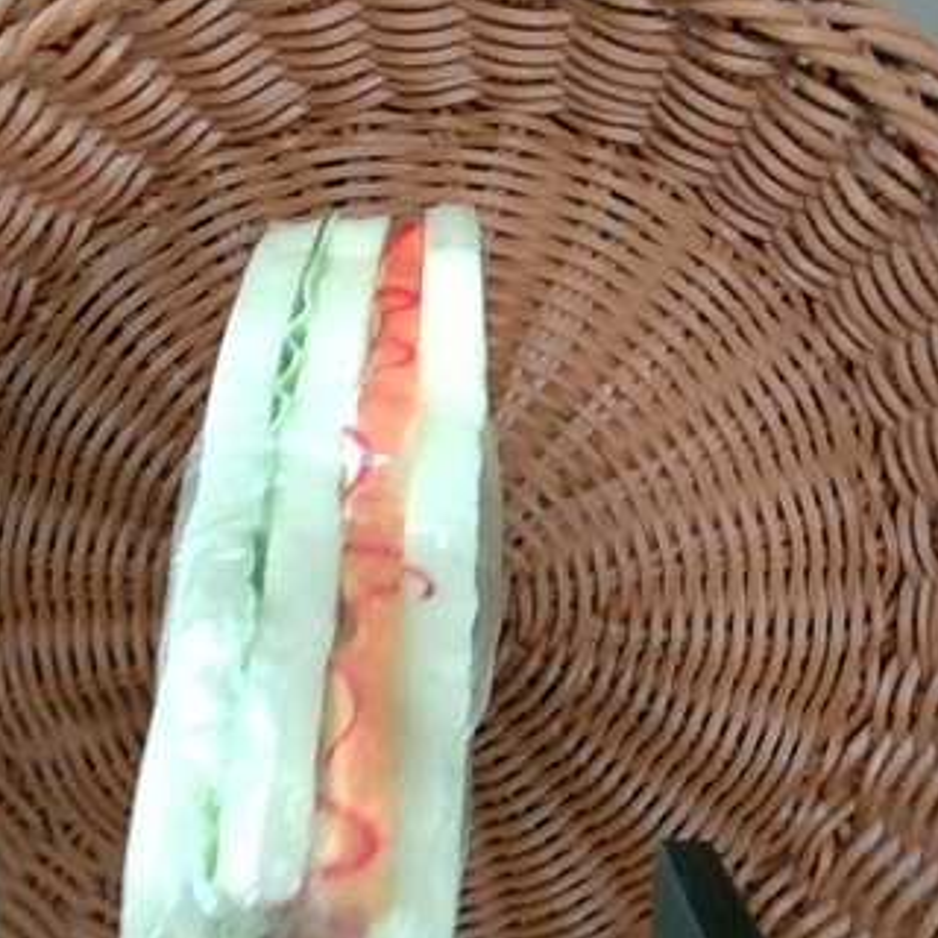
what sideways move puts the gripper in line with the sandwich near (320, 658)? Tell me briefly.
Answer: For the sandwich near (320, 658): 0.2 cm to the left.
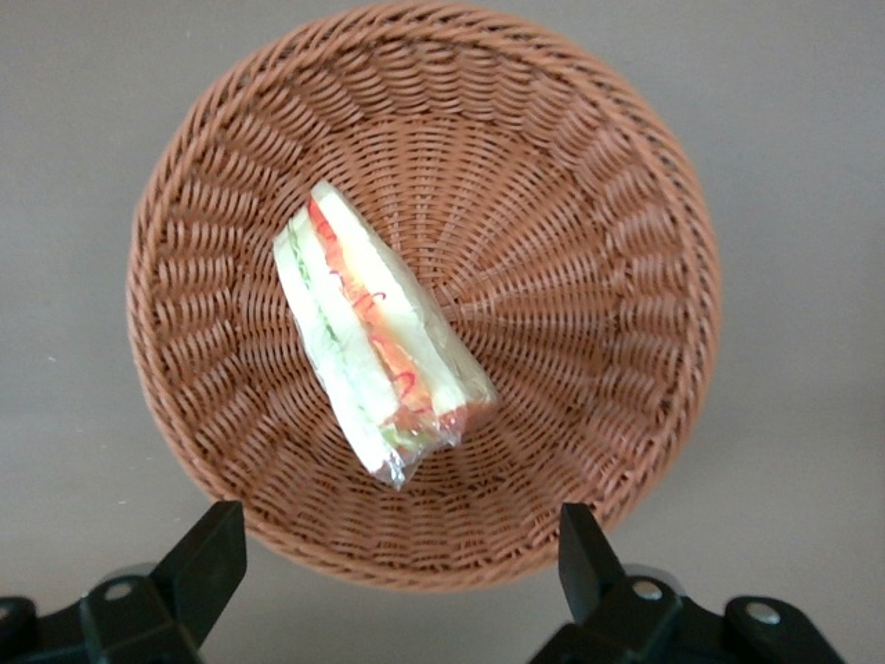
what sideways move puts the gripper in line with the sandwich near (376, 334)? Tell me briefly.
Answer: For the sandwich near (376, 334): 1.6 cm to the left.
